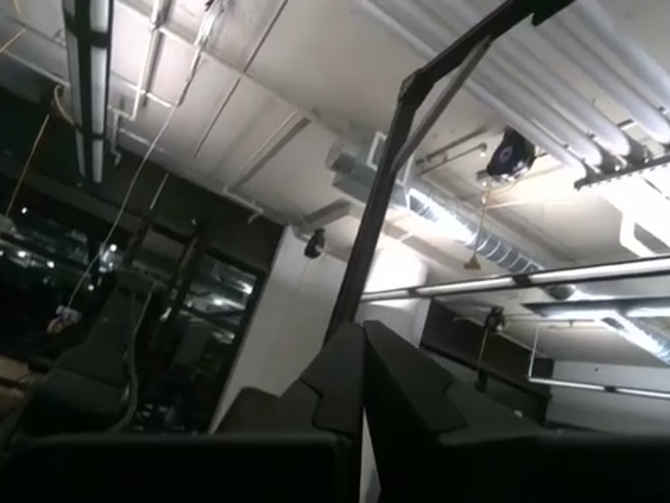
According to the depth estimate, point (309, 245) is 4.03 m from the camera.
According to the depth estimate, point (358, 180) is 2.67 m from the camera.
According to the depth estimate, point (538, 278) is 2.48 m from the camera.
